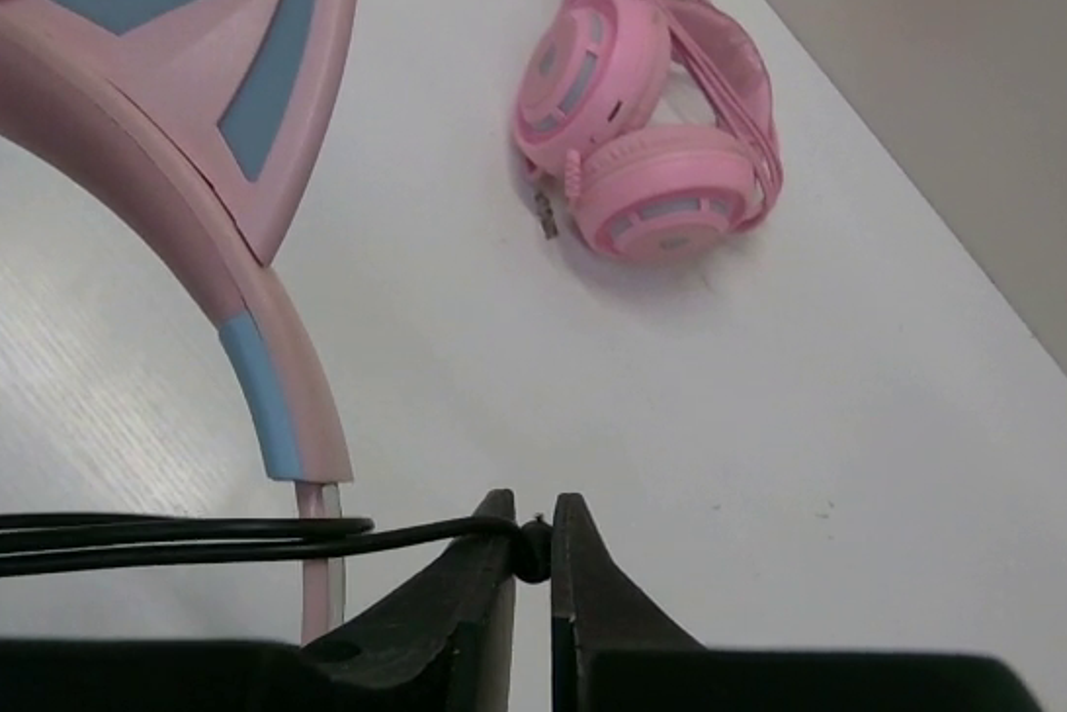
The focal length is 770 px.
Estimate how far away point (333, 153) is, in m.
0.423
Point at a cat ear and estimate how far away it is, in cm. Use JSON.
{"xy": [225, 40], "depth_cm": 10.2}
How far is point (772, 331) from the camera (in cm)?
51.9
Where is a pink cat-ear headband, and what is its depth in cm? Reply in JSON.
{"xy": [69, 49], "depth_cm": 9.9}
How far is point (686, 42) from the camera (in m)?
0.454
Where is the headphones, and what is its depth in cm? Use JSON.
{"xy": [655, 192], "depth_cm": 39.6}
